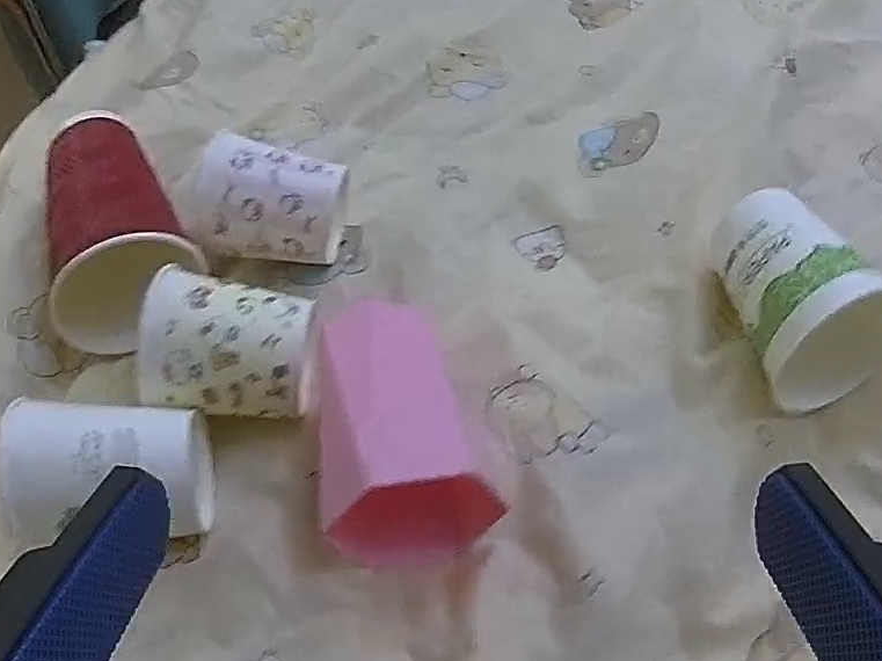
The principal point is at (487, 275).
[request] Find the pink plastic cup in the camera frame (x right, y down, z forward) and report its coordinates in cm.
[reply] [-2.0, 7.6, 23.2]
